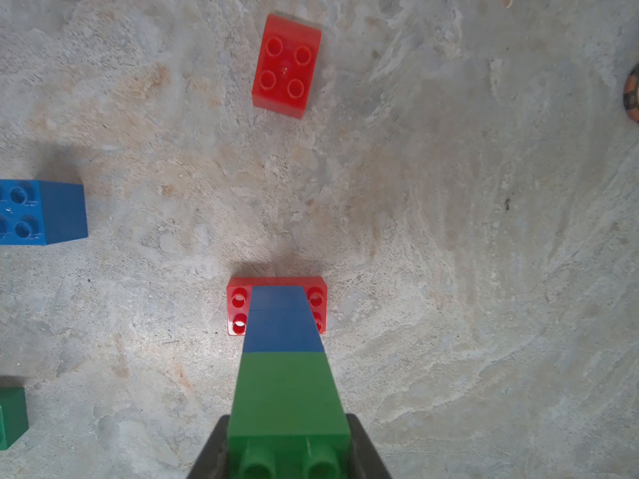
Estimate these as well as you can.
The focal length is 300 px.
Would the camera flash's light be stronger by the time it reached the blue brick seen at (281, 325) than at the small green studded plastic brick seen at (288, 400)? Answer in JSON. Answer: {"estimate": "no"}
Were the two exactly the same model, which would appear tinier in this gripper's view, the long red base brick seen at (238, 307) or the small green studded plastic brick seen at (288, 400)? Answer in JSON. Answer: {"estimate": "the long red base brick"}
